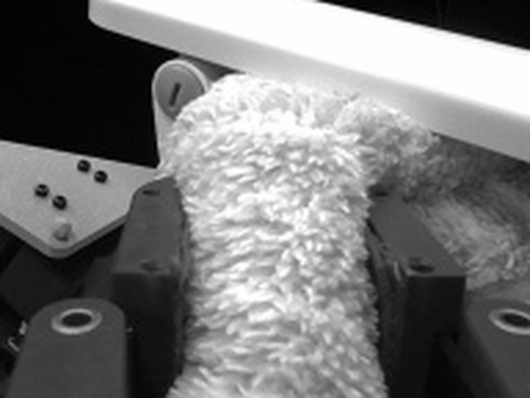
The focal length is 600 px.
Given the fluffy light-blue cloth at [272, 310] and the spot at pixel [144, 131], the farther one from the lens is the spot at pixel [144, 131].
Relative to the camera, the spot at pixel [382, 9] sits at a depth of 1.593 m.
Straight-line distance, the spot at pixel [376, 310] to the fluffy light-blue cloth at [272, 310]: 0.016 m.
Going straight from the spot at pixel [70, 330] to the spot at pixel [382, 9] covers 1.640 m.
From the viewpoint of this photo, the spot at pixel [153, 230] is 0.082 m away.
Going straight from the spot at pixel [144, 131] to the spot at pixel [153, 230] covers 1.331 m.
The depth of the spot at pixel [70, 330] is 0.068 m.
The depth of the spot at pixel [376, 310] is 0.085 m.
